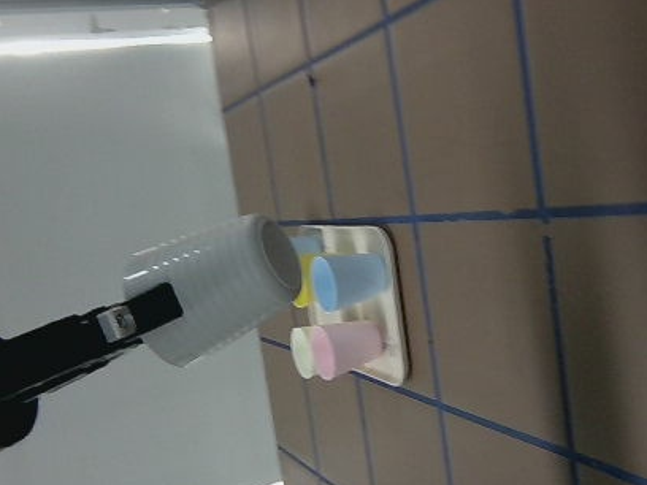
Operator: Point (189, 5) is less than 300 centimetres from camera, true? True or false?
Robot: True.
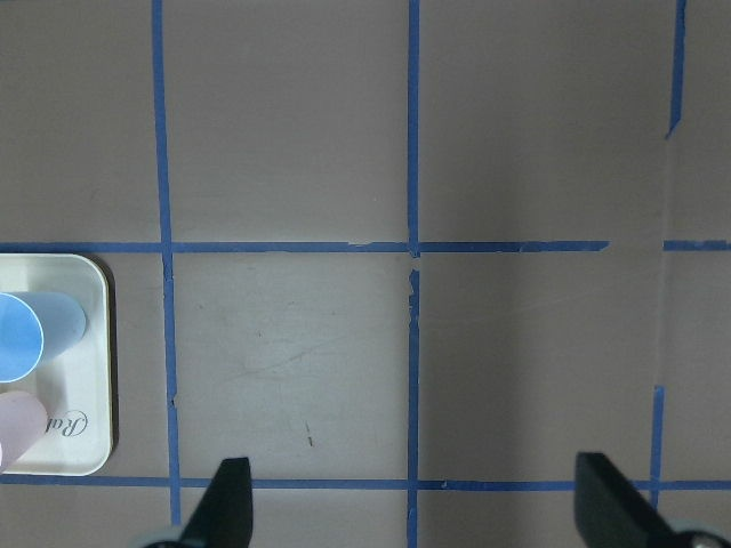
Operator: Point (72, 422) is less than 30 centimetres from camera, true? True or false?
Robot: False.
